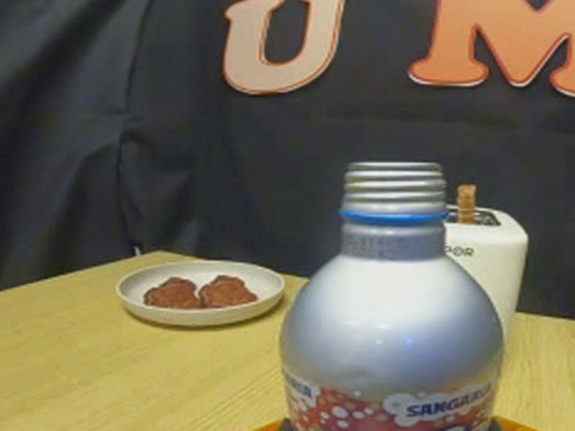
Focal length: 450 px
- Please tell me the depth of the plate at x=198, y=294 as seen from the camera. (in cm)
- Roughly 56.1 centimeters from the viewpoint.
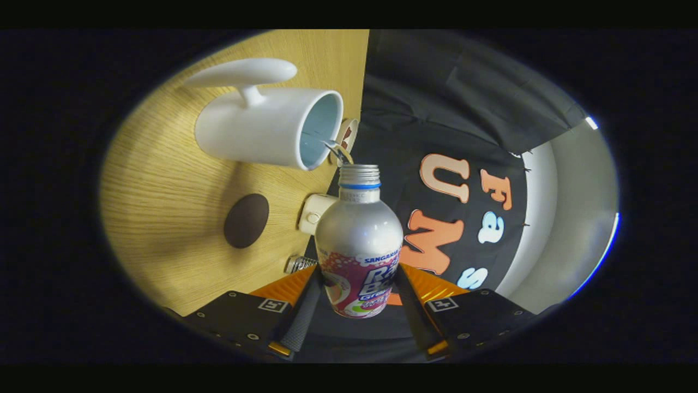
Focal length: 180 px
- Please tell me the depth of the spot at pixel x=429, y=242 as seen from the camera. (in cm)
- Roughly 76.2 centimeters from the viewpoint.
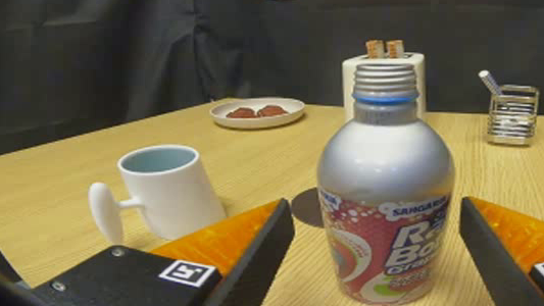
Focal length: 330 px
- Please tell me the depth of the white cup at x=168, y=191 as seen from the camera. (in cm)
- Roughly 26.3 centimeters from the viewpoint.
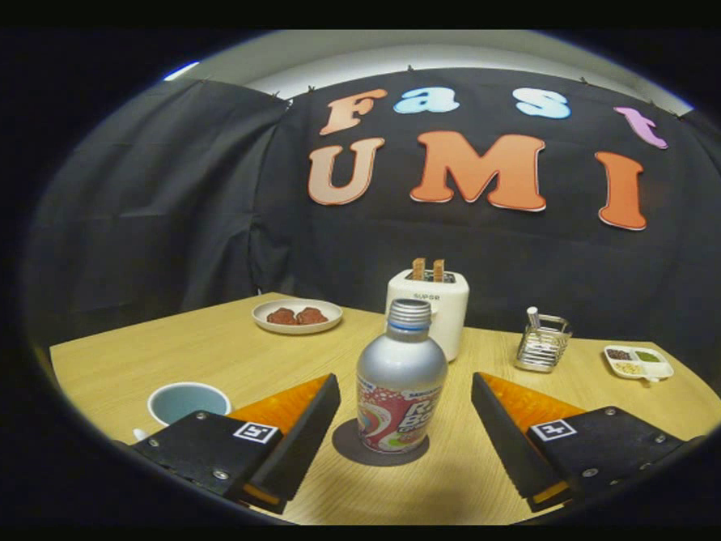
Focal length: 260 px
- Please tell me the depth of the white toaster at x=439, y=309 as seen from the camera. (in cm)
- Roughly 39.4 centimeters from the viewpoint.
